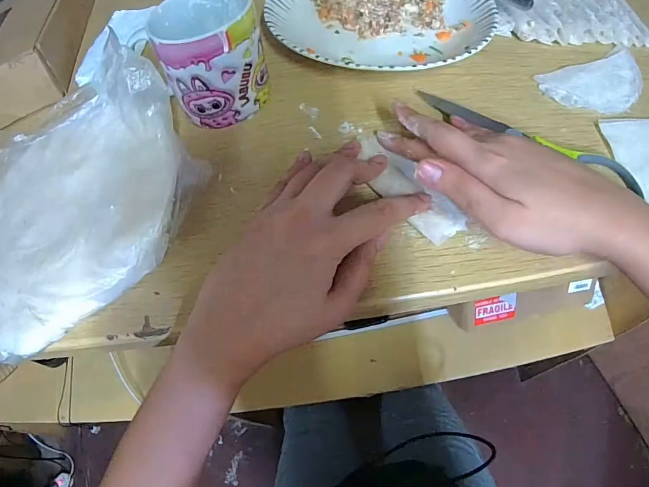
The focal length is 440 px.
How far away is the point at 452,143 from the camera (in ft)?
0.857

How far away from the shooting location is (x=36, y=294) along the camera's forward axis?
10.57 inches

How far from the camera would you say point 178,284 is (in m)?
0.290

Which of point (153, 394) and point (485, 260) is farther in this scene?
point (485, 260)

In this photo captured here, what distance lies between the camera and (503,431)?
115.8cm

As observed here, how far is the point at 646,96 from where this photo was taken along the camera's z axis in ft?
1.109

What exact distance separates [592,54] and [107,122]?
0.474 metres

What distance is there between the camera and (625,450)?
1.037 meters

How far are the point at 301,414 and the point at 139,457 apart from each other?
1.680ft

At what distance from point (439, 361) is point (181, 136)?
56.1 cm

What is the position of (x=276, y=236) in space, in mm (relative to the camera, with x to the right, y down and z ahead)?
(-26, -4, 242)

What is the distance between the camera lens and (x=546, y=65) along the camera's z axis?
0.359m

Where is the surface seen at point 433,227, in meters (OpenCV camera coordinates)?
(0.071, -0.011, 0.279)

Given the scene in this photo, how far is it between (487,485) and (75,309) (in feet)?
1.876

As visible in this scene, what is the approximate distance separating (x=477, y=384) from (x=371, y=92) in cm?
113.2

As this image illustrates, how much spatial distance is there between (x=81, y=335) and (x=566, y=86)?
451mm

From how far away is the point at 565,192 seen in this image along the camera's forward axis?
0.222 meters

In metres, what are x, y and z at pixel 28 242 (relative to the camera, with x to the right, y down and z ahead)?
(-0.231, -0.005, 0.286)

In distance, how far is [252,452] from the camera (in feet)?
3.866
